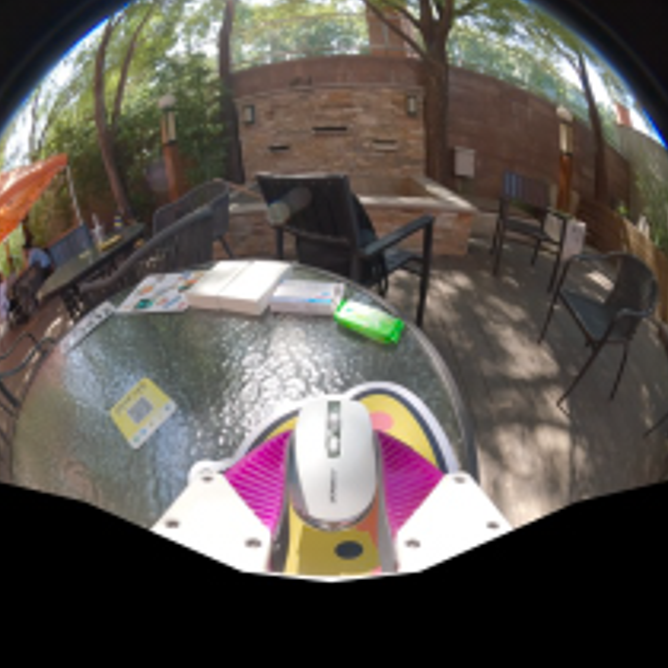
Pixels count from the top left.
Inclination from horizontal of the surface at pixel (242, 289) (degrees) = 3
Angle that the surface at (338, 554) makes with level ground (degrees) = 1
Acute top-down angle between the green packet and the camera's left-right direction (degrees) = 36
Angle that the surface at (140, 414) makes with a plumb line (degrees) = 90
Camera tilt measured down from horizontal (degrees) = 40
